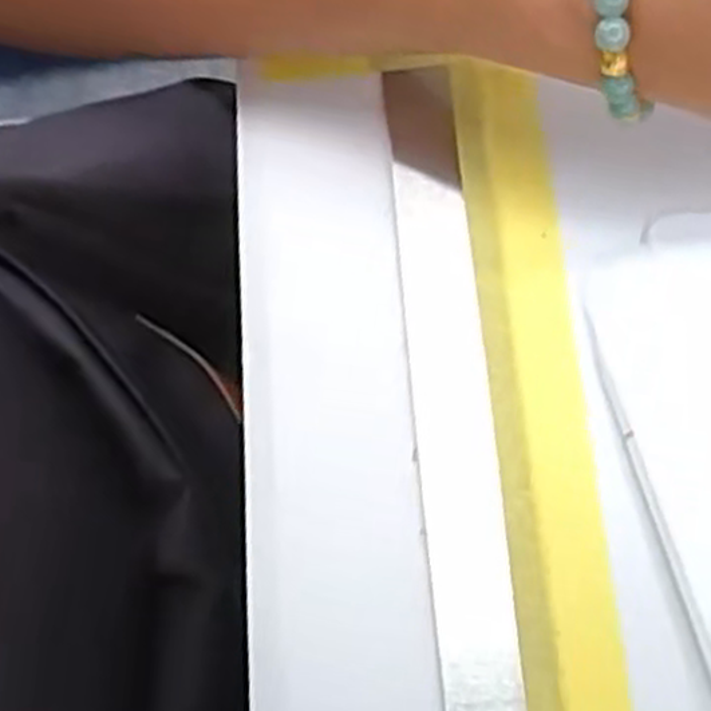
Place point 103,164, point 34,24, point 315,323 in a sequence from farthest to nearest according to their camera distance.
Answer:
point 103,164, point 34,24, point 315,323

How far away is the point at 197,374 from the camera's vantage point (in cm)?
37.3

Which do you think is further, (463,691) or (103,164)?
(103,164)

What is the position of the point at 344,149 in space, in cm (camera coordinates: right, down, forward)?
(-0.2, -5.7, 29.9)

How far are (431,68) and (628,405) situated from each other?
0.375ft

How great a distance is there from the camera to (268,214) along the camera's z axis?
0.955 ft

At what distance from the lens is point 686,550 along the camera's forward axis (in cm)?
23.9

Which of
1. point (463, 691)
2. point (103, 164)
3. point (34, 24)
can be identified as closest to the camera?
point (463, 691)

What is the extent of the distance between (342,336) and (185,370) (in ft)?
0.368

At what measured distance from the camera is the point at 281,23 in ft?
0.911

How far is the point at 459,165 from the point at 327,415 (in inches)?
3.19

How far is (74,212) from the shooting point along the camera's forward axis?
1.399 ft

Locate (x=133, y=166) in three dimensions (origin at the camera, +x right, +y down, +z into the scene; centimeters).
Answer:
(-9.0, -7.7, 45.1)

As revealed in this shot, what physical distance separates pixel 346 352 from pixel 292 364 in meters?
0.014

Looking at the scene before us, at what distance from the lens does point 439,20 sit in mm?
254

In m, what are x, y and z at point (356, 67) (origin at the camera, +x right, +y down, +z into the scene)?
(0.001, -0.080, 0.303)

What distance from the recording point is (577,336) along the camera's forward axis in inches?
10.37

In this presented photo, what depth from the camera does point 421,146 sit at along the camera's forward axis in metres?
0.299

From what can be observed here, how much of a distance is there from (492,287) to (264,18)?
89 millimetres

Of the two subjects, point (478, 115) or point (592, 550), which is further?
point (478, 115)

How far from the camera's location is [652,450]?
0.819ft

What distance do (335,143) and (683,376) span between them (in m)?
0.116

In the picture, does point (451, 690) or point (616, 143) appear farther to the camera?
point (616, 143)
